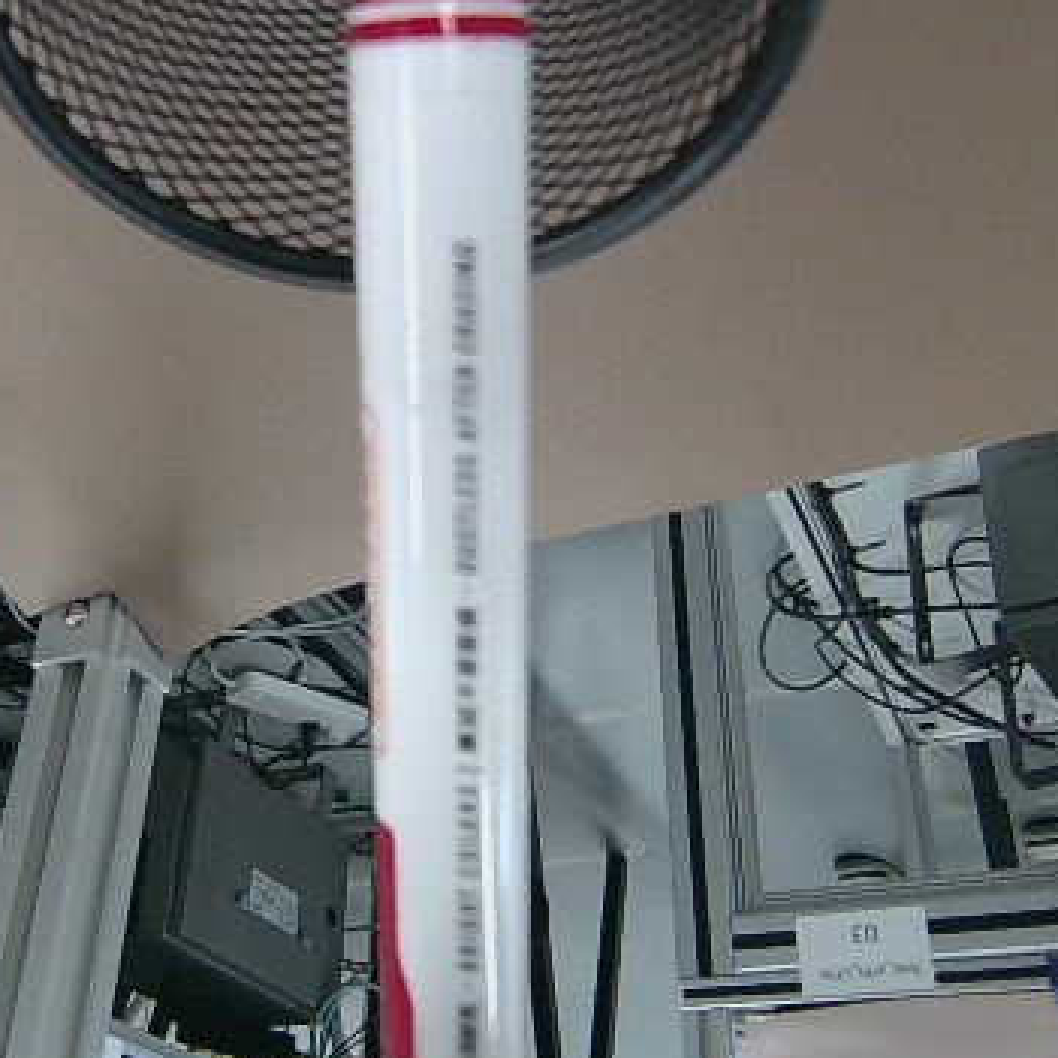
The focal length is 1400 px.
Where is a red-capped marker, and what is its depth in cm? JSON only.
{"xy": [438, 16], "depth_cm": 10.4}
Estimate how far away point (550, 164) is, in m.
0.168
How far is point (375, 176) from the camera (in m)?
0.109
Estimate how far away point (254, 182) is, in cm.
18.0
